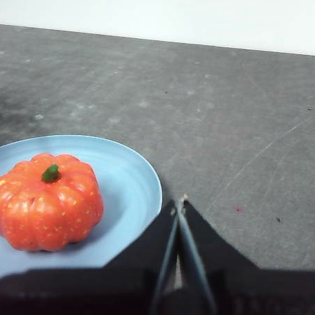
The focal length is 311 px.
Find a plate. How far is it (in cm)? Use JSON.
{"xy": [125, 169], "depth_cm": 32.3}
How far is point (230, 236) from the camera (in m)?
0.270
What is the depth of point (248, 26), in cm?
70.0
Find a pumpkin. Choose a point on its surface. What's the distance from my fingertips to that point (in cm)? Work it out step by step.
Where the fingertips would meet: at (178, 208), depth ≈ 13.4 cm
Pumpkin: at (47, 201), depth ≈ 21.8 cm
Ahead = object depth - fingertip depth = 21.8 - 13.4 = 8.4 cm
Right of the fingertips ≈ -9.1 cm
Down from the fingertips ≈ 1.2 cm
Straight-line distance = √(ahead² + right² + down²) = √(8.4² + (-9.1)² + 1.2²) = 12.4 cm
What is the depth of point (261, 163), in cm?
35.7
